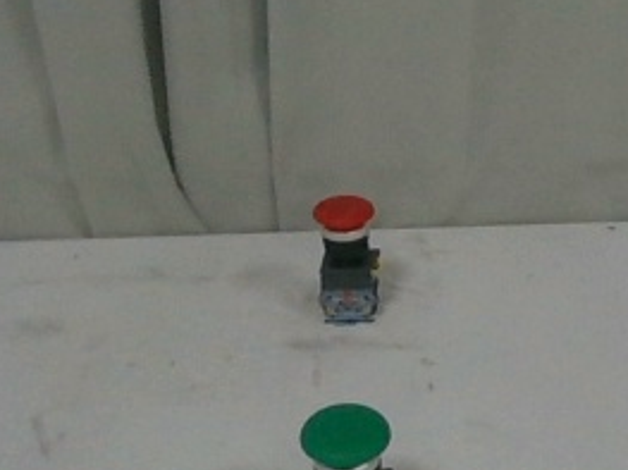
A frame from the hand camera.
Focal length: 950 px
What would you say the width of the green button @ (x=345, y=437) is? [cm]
3.6 centimeters

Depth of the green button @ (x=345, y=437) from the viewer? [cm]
39.2 centimeters

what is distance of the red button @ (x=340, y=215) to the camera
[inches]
22.7 inches

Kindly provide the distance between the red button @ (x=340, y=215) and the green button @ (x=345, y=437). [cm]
21.2 centimeters

